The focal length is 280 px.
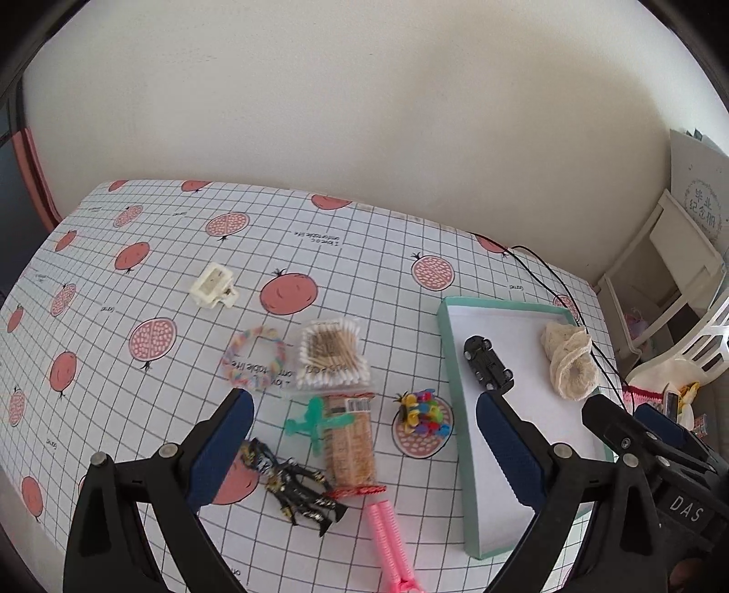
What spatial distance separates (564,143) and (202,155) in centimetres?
72.4

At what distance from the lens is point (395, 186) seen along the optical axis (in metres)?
0.487

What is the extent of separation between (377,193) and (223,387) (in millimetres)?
433

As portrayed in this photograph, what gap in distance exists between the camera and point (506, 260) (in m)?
0.432

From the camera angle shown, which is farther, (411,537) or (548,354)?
(548,354)

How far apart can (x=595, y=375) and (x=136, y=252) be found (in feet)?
2.265

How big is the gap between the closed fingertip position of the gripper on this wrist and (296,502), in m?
0.142

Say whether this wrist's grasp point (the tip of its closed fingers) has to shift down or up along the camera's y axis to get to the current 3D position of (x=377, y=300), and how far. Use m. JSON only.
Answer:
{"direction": "up", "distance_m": 0.052}

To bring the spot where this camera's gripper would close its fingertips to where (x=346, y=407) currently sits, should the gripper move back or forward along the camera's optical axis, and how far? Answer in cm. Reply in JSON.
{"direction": "forward", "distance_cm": 10.7}

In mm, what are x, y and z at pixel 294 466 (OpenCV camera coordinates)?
(-57, 126, 203)

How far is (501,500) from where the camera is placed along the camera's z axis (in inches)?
8.55

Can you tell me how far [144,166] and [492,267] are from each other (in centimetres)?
84.9

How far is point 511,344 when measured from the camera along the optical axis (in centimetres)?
32.7

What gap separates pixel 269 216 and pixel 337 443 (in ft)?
1.138

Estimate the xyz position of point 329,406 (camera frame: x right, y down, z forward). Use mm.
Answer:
(-30, 82, 238)

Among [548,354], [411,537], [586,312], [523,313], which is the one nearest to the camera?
[411,537]

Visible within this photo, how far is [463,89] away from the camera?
0.312 m

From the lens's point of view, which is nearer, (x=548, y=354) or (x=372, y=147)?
(x=548, y=354)

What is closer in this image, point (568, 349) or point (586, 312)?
point (568, 349)

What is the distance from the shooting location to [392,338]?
1.034 feet

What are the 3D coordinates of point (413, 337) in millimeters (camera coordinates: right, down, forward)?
(57, 27, 319)

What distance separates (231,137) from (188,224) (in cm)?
21.8

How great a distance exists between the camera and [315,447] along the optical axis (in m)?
0.234

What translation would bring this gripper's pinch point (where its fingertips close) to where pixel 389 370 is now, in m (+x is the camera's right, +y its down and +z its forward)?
(0.028, 0.025, 0.162)

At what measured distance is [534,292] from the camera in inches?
15.71

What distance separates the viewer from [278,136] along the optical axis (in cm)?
43.4

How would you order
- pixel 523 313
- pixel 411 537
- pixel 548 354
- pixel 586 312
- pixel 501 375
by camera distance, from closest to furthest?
1. pixel 411 537
2. pixel 501 375
3. pixel 548 354
4. pixel 523 313
5. pixel 586 312
